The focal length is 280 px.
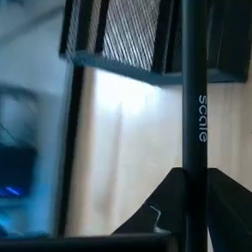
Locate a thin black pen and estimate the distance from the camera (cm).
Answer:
[195, 106], 9.2 cm

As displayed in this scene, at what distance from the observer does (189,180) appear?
92 mm

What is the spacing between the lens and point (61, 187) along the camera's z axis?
1.382ft

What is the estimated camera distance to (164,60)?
0.902ft

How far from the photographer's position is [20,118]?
8.721 feet

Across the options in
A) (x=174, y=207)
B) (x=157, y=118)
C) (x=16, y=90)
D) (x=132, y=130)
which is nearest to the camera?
(x=174, y=207)

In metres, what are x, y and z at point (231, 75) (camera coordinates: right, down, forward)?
(0.080, -0.038, 0.202)

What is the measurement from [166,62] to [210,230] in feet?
0.694

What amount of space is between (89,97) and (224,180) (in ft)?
1.112

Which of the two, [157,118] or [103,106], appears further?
[103,106]

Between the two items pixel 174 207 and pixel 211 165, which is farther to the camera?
pixel 211 165

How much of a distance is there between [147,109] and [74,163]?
17.0cm

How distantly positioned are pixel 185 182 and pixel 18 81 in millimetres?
2824

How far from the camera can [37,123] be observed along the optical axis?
2.585 meters

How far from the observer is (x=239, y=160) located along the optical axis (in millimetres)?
207

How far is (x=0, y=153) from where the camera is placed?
256.7 centimetres

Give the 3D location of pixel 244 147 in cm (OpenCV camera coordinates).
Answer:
(9.2, 1.7, 20.4)

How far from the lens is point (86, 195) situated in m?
0.388
